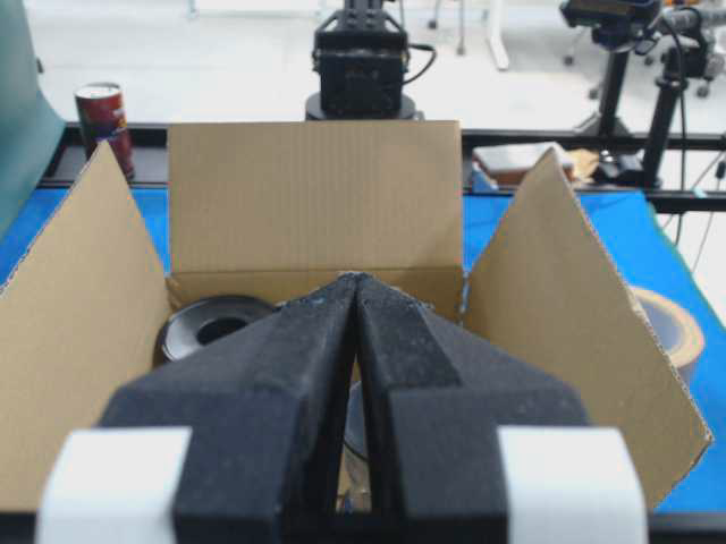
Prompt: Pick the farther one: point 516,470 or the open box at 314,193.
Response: open box at 314,193

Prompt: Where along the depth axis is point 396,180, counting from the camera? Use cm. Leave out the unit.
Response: 48.3

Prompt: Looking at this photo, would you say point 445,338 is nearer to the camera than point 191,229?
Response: yes

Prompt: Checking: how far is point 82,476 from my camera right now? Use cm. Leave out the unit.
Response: 6.6

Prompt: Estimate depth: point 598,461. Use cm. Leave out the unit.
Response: 6.7

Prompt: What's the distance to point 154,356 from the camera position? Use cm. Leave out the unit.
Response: 45.9

